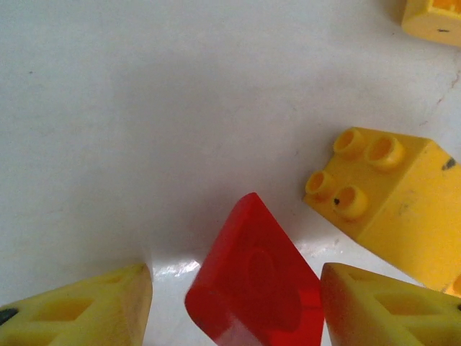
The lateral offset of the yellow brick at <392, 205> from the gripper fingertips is 1.6 in right.
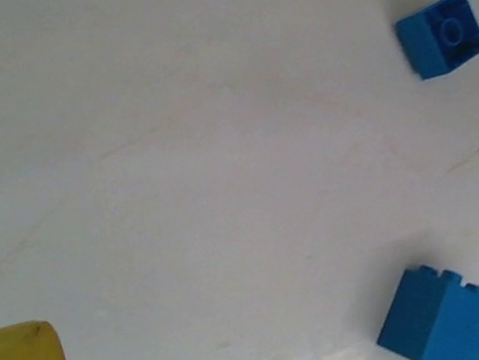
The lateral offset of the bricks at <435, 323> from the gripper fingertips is 2.0 in right.
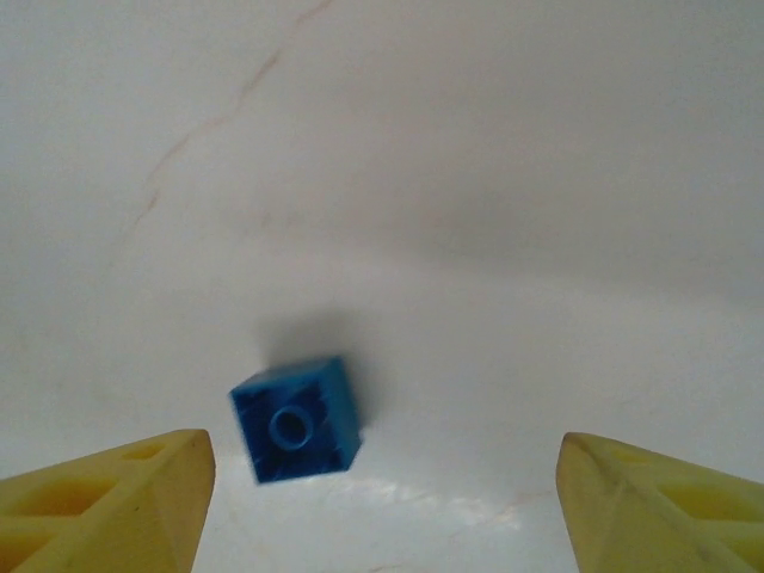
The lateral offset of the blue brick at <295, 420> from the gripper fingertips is 1.1 in left.
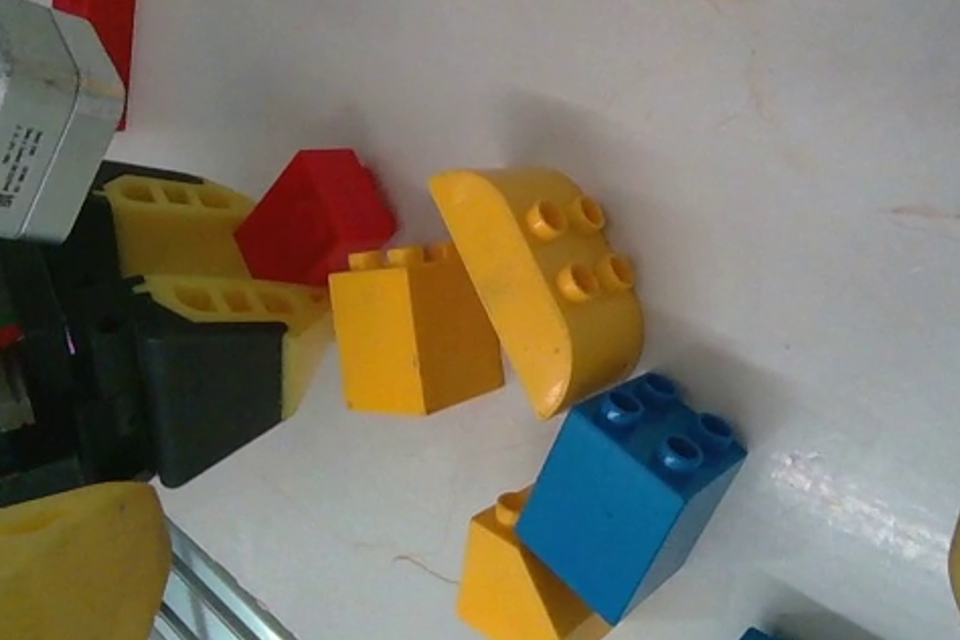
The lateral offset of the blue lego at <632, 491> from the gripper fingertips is 0.6 in right.
